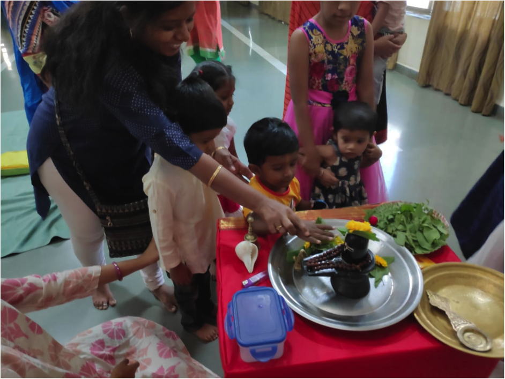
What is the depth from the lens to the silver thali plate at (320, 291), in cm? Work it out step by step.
Edges: (272, 287), (421, 272)
Actual size parallel to the image plane ≈ 30.9 cm
Size in the image = √((421 - 272)² + (287 - 272)²) = 150 px
Focal length ≈ 360 px
Depth = focal length · actual size / size in the image = 360 · 30.9 / 150 = 74.2 cm
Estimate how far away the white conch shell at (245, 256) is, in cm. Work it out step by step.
Edges: (249, 241), (249, 273)
Actual size parallel to the image plane ≈ 7.5 cm
Size in the image = 273 - 241 = 32 px
Depth = focal length · actual size / size in the image = 360 · 7.5 / 32 = 84.4 cm
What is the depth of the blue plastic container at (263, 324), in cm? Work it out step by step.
Edges: (259, 286), (259, 361)
Actual size parallel to the image plane ≈ 13.4 cm
Size in the image = 361 - 286 = 75 px
Depth = focal length · actual size / size in the image = 360 · 13.4 / 75 = 64.3 cm
